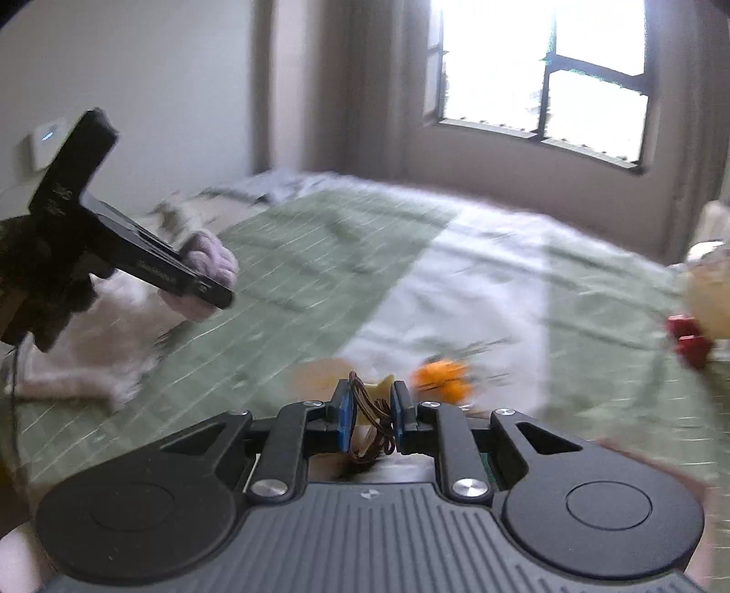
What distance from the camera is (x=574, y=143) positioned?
155.8 centimetres

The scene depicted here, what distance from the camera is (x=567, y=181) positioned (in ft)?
5.367

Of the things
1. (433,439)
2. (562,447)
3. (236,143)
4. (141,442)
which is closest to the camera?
(562,447)

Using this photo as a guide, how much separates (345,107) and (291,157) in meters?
0.584

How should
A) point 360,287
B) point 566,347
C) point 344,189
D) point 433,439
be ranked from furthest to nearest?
point 344,189 → point 360,287 → point 566,347 → point 433,439

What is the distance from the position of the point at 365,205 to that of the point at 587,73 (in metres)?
1.646

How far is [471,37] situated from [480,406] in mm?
2200

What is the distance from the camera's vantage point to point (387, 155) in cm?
203.3

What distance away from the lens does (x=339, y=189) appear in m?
1.259

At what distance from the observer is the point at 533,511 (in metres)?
0.047

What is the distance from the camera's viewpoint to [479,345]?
20.15 inches

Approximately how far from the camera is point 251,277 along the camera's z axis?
2.168ft

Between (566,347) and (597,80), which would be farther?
(597,80)

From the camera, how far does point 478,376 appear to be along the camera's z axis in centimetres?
45.4

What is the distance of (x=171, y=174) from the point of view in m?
1.277

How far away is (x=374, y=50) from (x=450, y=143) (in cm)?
79.2

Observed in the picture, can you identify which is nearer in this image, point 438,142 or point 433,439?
point 433,439

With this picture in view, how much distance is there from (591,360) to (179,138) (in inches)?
66.12

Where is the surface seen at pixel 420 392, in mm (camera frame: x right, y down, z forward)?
(66, 110, 427)

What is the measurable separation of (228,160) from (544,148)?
1735mm

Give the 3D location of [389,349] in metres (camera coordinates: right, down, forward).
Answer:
(0.030, 0.062, 0.507)

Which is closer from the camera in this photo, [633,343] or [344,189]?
[633,343]

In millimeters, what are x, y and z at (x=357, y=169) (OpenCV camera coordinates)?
(-84, -936, 2182)
